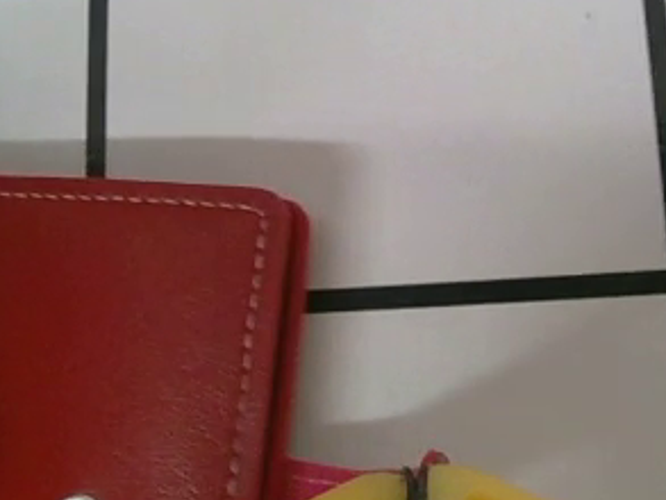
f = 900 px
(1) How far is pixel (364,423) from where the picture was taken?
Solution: roughly 0.148 m
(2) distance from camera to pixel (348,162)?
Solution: roughly 0.154 m
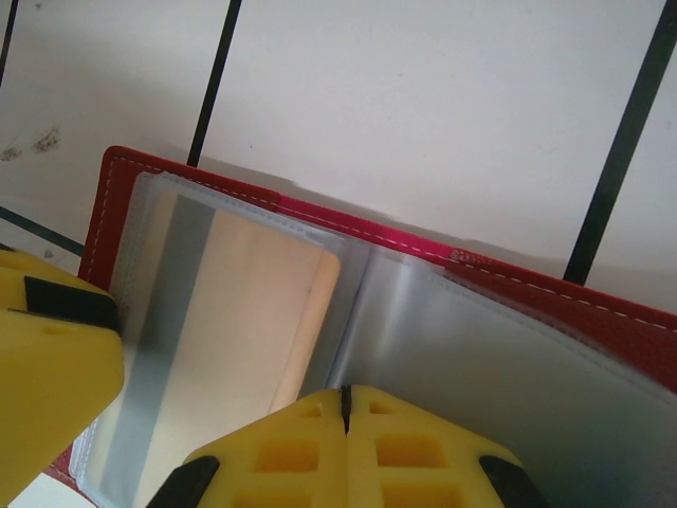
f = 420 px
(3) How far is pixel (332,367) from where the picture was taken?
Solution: roughly 0.093 m
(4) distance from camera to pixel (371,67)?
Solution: roughly 0.097 m
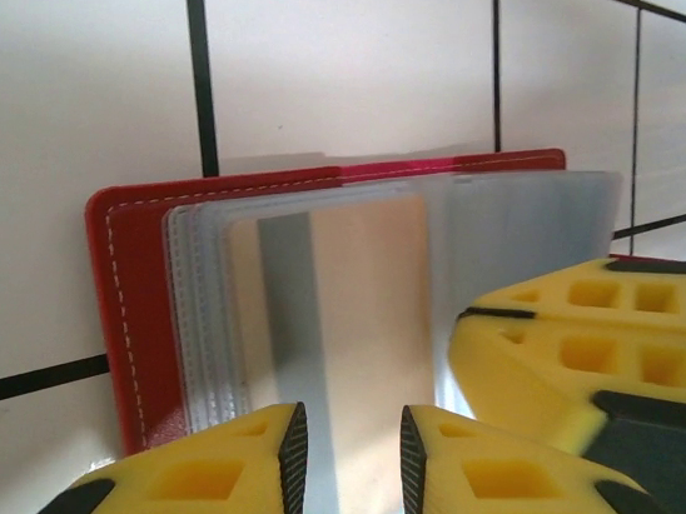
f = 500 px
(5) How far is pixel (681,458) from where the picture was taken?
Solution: roughly 0.080 m
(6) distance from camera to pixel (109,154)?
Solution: roughly 0.095 m
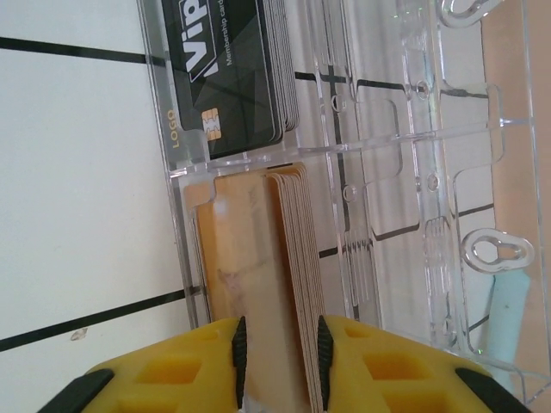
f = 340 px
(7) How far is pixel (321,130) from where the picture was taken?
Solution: roughly 0.192 m
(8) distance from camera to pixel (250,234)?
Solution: roughly 0.110 m
